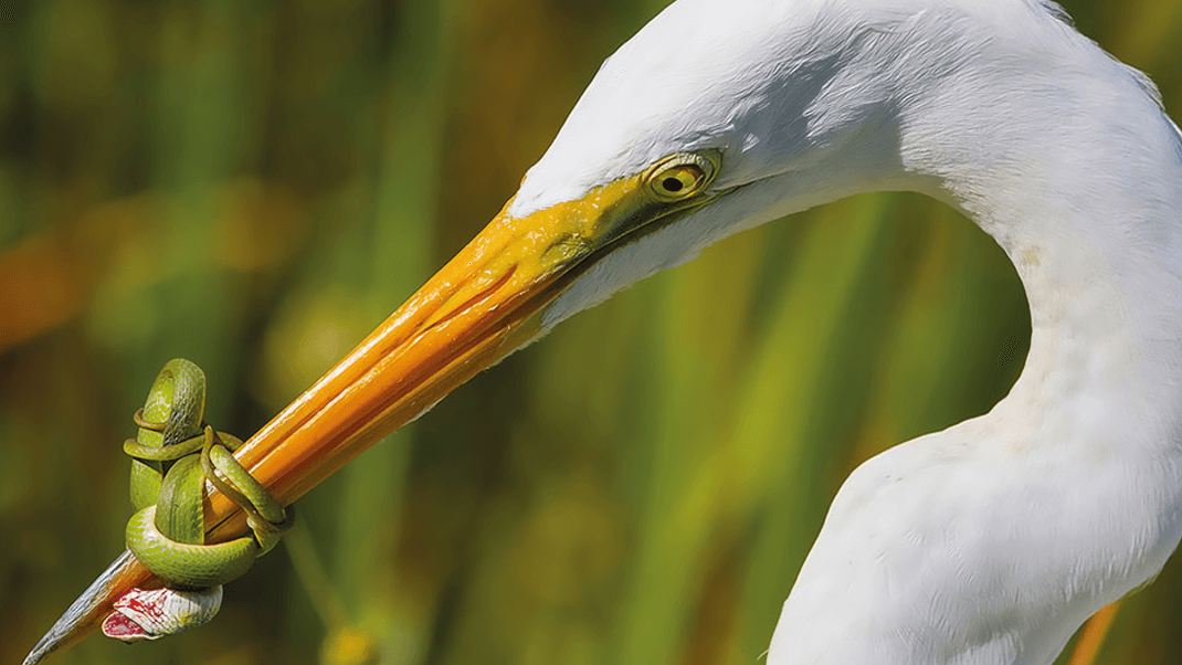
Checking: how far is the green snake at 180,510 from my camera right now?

11.0 in from the camera.

